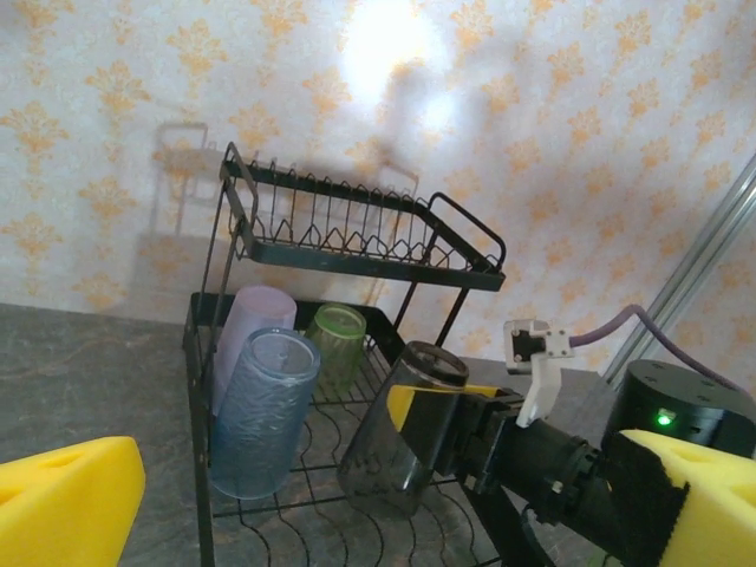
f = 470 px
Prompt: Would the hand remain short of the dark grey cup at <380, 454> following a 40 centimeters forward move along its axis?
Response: no

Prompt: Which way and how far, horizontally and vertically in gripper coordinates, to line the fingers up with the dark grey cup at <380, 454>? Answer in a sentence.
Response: To line the gripper up with the dark grey cup at <380, 454> in its own frame, it should move 0.3 centimeters to the right and 22.3 centimeters down.

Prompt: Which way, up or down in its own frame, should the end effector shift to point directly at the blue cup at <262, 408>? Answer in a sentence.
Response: For pointing at the blue cup at <262, 408>, the required vertical shift in the gripper's frame is down.

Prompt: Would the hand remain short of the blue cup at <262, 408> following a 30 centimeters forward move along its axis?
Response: no

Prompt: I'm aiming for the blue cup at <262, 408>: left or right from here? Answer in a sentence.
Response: With the gripper as reference, the blue cup at <262, 408> sits to the left.

